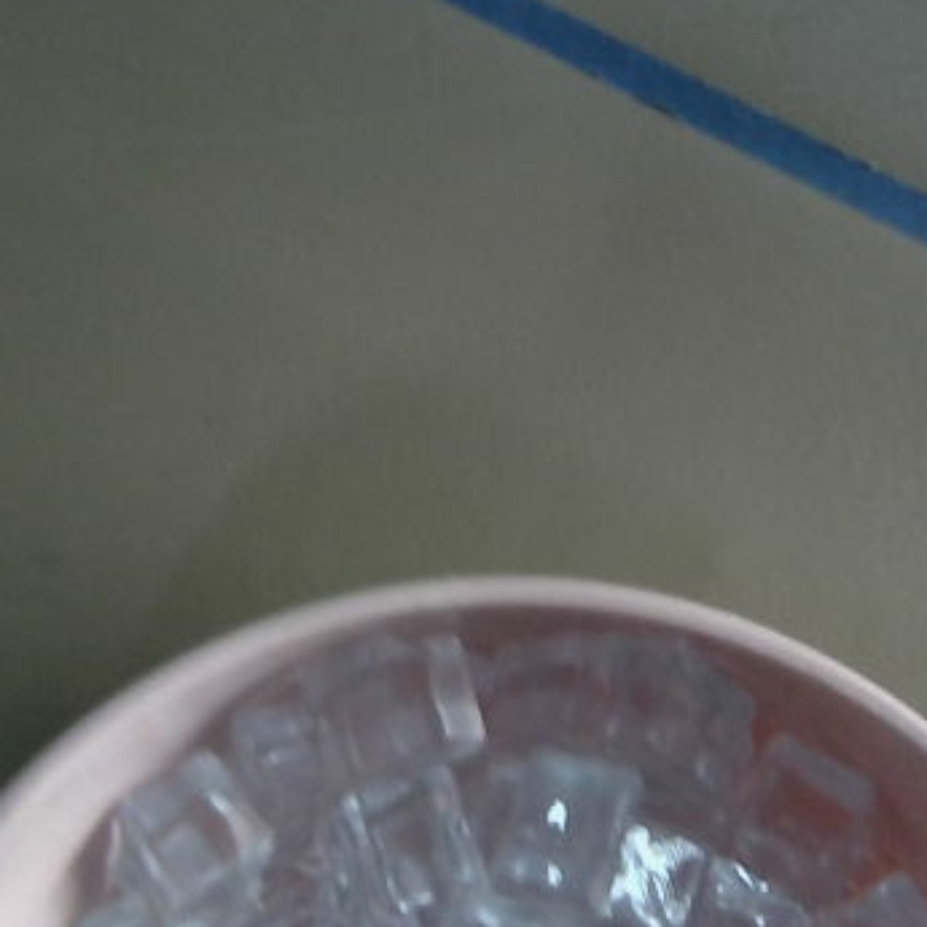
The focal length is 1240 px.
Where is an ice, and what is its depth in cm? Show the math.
Position in the image: (804, 818)
Endpoints: (745, 787), (868, 858)
Size in the image = √((868 − 745)² + (858 − 787)²) = 142 px
Physical size ≈ 2.8 cm
Distance from the camera = focal length × physical size / size in the image = 1240 × 2.8 / 142 = 24.5 cm
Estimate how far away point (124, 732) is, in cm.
19.0
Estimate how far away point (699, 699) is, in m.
0.214
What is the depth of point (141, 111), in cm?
28.0
